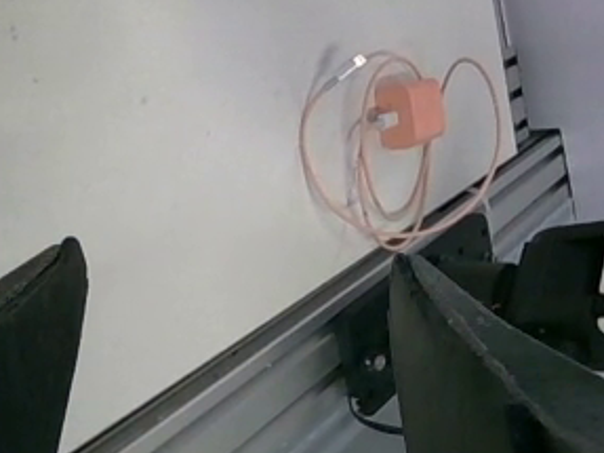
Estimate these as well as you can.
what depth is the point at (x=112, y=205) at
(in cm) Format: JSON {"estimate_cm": 38.1}
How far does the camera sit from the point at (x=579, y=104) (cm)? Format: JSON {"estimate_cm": 77.2}
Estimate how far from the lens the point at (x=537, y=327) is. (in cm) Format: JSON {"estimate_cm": 48.6}
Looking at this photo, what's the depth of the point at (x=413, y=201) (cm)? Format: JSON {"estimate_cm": 59.1}
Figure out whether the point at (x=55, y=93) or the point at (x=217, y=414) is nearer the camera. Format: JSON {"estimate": "point at (x=55, y=93)"}
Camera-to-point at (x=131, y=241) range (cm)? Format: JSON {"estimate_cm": 38.9}
